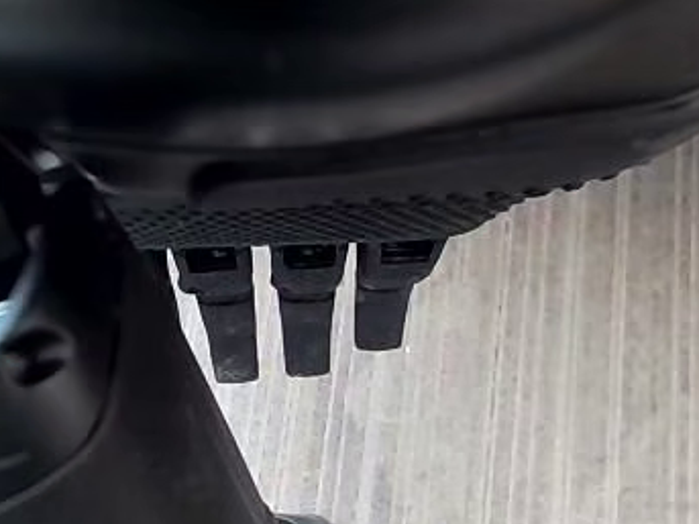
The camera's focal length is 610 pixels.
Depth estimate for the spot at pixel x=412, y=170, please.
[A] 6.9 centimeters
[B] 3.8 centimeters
[A] 6.9 centimeters
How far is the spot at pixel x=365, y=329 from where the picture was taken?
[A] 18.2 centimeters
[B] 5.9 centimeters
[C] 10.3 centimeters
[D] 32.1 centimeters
[A] 18.2 centimeters
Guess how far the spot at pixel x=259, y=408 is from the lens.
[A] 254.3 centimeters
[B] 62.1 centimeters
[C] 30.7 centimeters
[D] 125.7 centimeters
[B] 62.1 centimeters
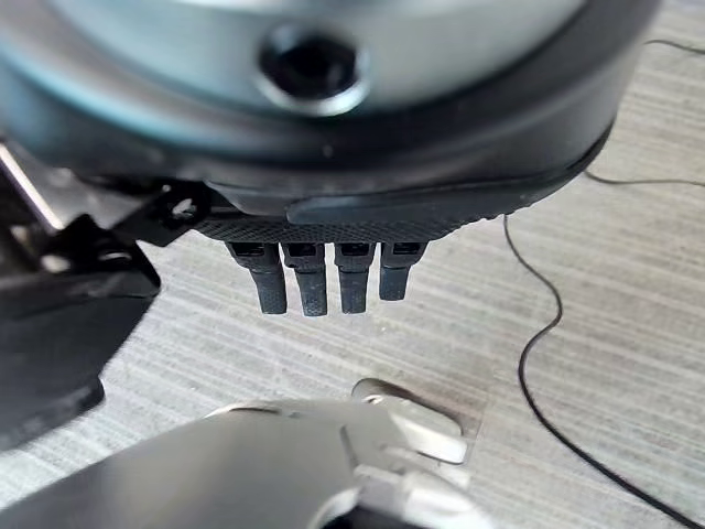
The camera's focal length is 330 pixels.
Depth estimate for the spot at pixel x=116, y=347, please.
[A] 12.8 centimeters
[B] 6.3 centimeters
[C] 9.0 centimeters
[C] 9.0 centimeters
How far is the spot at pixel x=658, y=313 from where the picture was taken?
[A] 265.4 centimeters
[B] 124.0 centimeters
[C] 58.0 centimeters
[C] 58.0 centimeters
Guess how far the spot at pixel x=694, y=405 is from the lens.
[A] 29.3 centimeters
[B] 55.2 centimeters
[B] 55.2 centimeters
